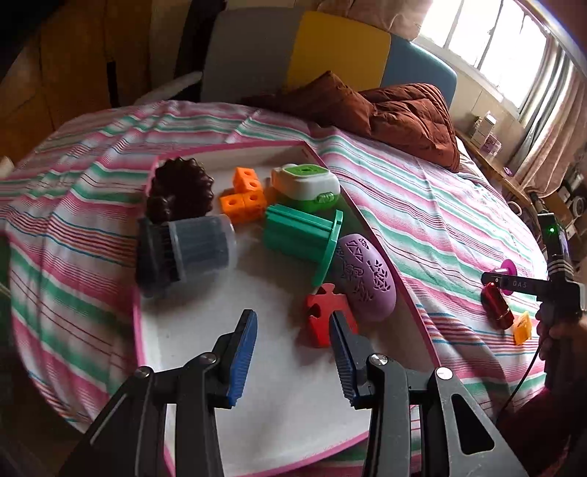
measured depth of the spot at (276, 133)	33 cm
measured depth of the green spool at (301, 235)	17 cm
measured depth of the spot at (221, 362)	8 cm
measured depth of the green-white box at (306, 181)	18 cm
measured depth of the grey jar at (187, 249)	13 cm
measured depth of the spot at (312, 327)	15 cm
